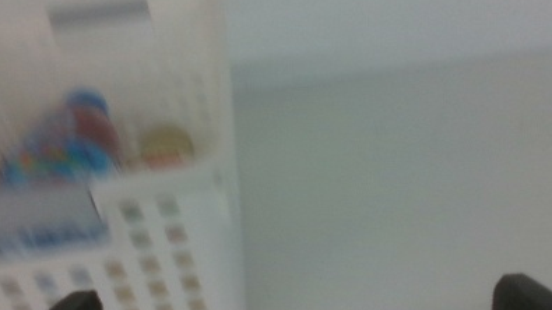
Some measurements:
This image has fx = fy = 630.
The blue-capped bottle at pixel (62, 144) lies at roughly 37.4 cm from the camera.
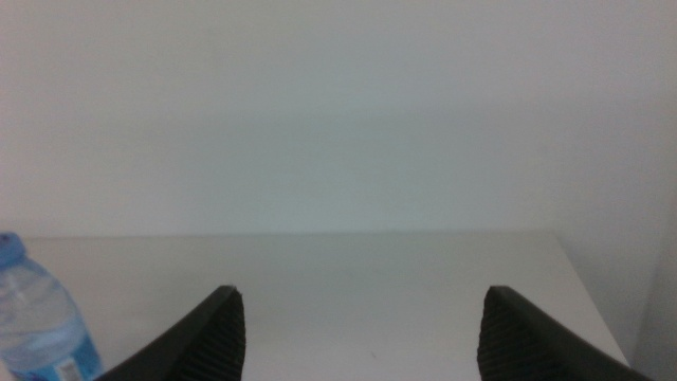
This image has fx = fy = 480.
The bottle at pixel (38, 316) lies at roughly 38.8 cm from the camera.
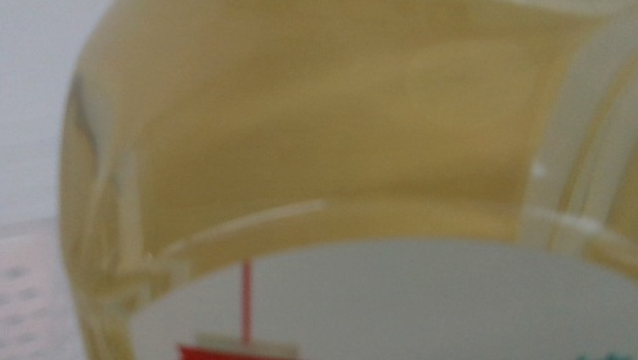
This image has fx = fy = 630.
The surface at (527, 303) lies at roughly 13.7 cm from the camera.
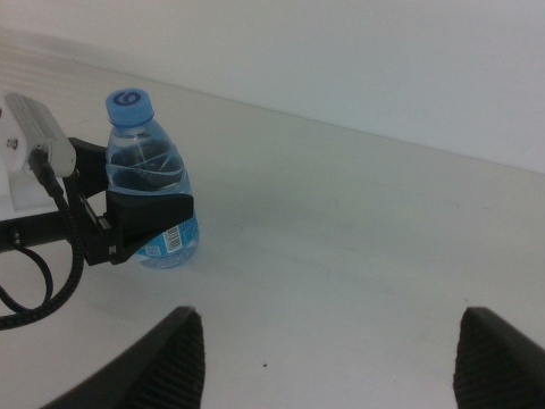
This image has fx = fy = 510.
The surface at (534, 163) lies at roughly 58.0 cm from the camera.
